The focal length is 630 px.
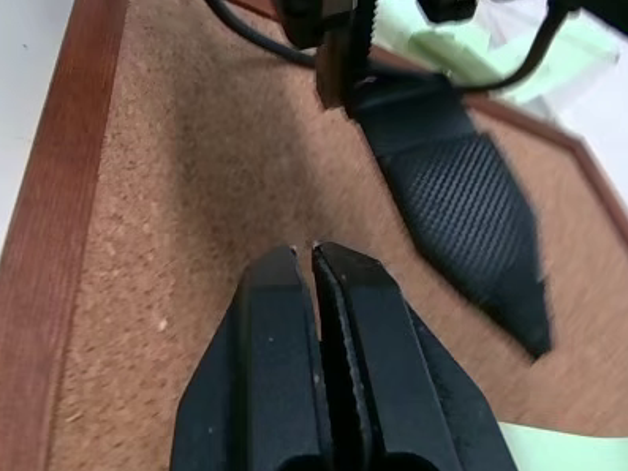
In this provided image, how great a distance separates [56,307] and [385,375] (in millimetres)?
88

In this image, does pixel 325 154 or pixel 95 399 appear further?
pixel 325 154

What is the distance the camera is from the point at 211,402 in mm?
67

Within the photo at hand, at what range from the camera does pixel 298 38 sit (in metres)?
0.143

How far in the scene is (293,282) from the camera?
0.080 m

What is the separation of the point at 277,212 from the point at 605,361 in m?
0.141

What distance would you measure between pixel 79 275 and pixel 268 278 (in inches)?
2.97

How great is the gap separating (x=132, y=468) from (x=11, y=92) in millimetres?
120

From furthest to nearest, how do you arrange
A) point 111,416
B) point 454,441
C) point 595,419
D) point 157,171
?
point 595,419, point 157,171, point 111,416, point 454,441

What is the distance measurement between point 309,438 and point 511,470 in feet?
0.065

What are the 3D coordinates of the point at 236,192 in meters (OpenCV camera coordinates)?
(-0.024, -0.013, 0.190)

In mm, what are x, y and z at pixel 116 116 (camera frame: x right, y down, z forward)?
(-59, -36, 180)

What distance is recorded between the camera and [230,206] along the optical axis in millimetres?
184

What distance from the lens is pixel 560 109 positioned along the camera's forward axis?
435mm

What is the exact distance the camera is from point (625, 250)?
328 millimetres

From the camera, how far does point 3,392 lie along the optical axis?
0.373ft

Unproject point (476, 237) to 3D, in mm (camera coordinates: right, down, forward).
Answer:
(31, 0, 125)

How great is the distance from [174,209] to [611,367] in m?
0.177

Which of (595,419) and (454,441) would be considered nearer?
(454,441)

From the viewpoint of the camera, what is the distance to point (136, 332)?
141mm

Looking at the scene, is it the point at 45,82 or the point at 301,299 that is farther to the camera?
the point at 45,82

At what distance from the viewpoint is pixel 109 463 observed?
12.0 centimetres

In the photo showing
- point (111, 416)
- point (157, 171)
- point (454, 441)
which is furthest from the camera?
point (157, 171)
